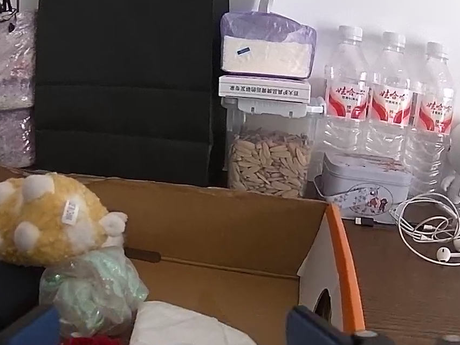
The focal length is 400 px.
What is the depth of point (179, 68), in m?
0.450
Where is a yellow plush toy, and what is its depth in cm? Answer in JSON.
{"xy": [47, 221], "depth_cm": 22.1}
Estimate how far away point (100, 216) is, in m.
0.236
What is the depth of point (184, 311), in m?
0.252
